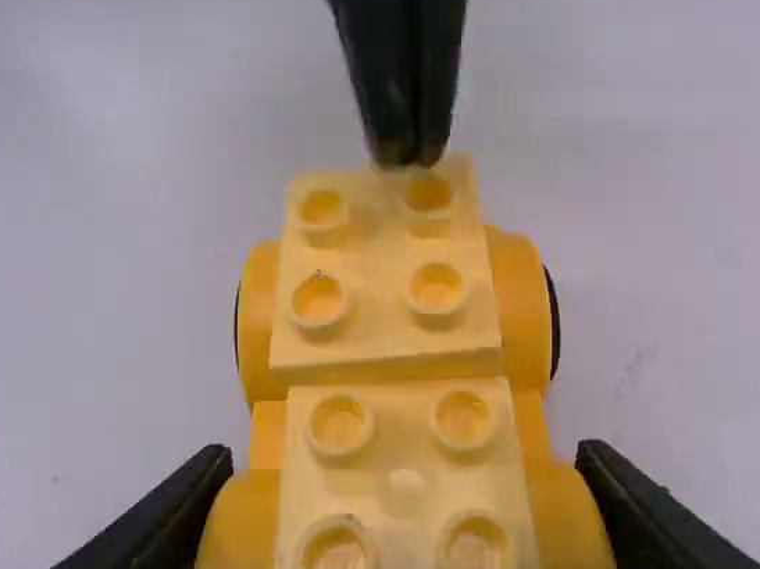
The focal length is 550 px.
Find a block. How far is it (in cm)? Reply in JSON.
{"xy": [403, 498], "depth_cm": 7.0}
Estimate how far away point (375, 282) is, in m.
0.083
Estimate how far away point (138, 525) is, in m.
0.066
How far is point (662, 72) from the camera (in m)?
0.194
